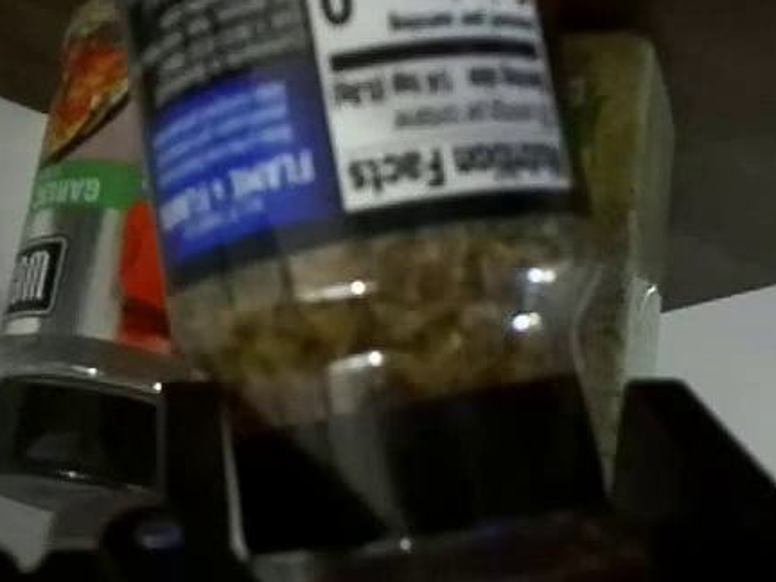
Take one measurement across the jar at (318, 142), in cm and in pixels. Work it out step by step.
Physical size ≈ 4.5 cm
Endpoints: (149, 173), (556, 101)
Size in the image = √((556 − 149)² + (173 − 101)²) = 413 px
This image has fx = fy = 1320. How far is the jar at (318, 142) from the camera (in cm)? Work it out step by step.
Depth = focal length × physical size ÷ size in the image = 1320 × 4.5 ÷ 413 = 14.4 cm
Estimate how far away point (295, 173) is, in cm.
13.8
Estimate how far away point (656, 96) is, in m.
0.299
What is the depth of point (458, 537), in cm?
13.4
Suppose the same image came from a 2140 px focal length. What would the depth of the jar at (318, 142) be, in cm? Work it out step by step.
Depth = focal length × physical size ÷ size in the image = 2140 × 4.5 ÷ 413 = 23.3 cm
